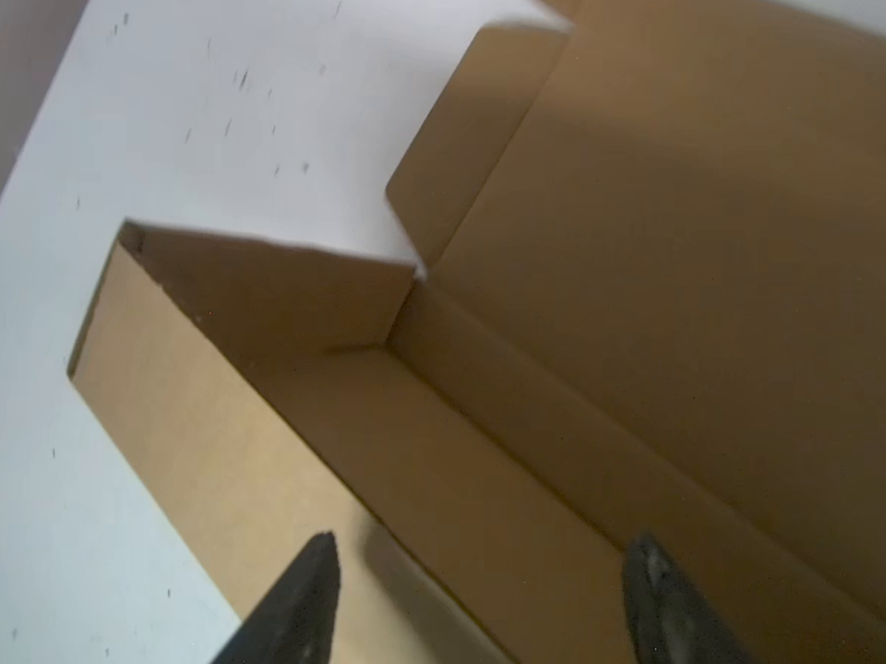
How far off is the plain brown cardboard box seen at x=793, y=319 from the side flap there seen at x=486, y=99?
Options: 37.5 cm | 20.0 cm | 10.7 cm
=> 20.0 cm
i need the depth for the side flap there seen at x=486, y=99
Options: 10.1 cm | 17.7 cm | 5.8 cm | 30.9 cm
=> 30.9 cm
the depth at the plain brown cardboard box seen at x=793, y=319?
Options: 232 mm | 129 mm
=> 232 mm
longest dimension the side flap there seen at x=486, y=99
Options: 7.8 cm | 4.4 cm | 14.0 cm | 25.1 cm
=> 14.0 cm
